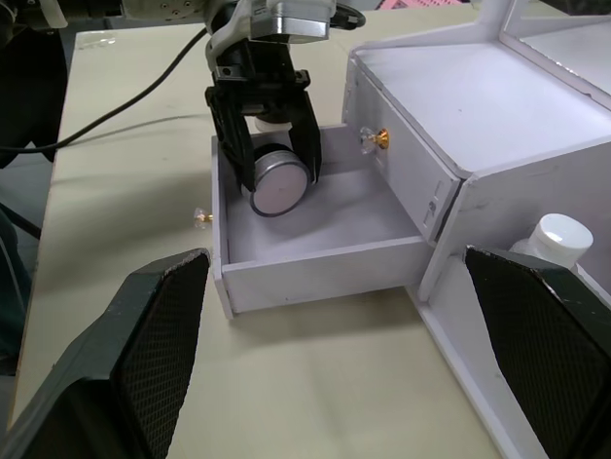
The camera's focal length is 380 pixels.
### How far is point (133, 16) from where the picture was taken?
0.270 metres

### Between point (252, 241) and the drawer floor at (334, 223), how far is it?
0.066 metres

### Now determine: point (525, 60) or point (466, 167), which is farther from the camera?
point (525, 60)

